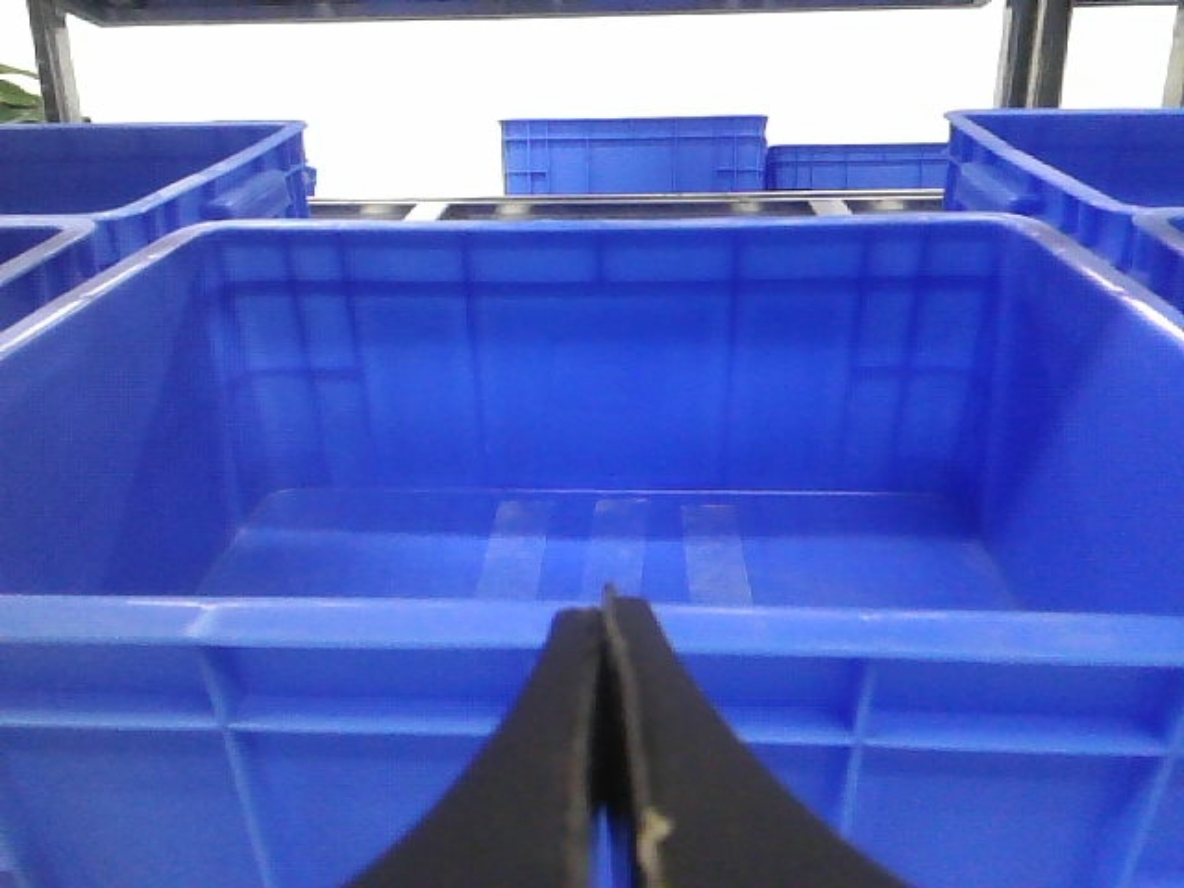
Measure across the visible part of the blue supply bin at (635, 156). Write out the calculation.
Real span ≈ 42.1 cm
Opposite edges: (504, 158), (765, 153)
Span in pixels = √((765 − 504)² + (158 − 153)²) = 261 px
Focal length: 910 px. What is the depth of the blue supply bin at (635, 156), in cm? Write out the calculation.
Distance = focal length × real span ÷ span in pixels = 910 × 42.1 ÷ 261 = 146.8 cm
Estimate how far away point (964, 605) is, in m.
0.437
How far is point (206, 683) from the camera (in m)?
0.196
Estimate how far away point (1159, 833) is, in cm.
20.8
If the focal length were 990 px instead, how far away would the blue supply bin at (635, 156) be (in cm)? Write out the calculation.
Distance = focal length × real span ÷ span in pixels = 990 × 42.1 ÷ 261 = 159.7 cm
